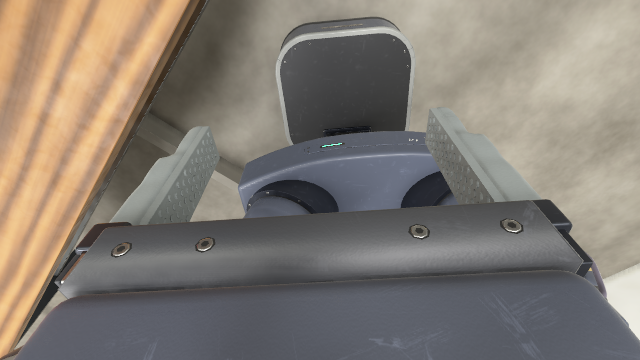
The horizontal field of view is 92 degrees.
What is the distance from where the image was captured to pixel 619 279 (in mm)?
2093

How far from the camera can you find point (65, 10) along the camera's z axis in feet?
1.278

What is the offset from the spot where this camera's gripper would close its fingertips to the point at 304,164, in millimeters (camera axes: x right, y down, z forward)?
(-25, -1, 347)

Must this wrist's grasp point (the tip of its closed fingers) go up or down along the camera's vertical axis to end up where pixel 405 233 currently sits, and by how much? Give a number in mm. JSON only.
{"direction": "down", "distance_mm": 36}

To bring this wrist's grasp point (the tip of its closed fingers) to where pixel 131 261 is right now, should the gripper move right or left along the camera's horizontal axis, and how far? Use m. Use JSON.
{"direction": "left", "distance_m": 0.043}

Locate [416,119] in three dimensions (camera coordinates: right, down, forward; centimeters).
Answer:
(44.6, -28.0, 142.9)

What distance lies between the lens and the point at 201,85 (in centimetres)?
133.0

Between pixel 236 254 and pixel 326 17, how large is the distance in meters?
1.275

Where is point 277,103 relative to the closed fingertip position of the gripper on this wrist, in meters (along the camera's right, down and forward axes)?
(-0.189, -0.318, 1.217)

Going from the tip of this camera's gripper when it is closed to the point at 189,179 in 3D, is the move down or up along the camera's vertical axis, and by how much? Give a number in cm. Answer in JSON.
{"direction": "down", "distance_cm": 2.4}

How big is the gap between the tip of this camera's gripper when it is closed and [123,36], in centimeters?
39.4

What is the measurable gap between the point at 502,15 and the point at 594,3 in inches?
13.06

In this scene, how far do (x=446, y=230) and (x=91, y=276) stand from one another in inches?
3.17

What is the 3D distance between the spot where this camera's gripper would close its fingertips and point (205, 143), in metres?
0.057

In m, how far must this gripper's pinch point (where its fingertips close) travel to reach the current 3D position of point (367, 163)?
0.352

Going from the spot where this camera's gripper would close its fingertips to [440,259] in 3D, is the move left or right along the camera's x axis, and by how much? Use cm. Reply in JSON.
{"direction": "right", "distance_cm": 2.6}

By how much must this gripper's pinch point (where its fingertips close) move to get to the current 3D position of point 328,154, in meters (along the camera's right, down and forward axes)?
(0.014, -0.018, 0.350)

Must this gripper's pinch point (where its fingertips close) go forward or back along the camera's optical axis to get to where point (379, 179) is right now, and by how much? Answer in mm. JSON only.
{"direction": "forward", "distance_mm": 363}

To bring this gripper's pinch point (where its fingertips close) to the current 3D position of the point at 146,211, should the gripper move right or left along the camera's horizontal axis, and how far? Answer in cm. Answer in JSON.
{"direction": "left", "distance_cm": 6.0}

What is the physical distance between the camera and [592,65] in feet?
4.217
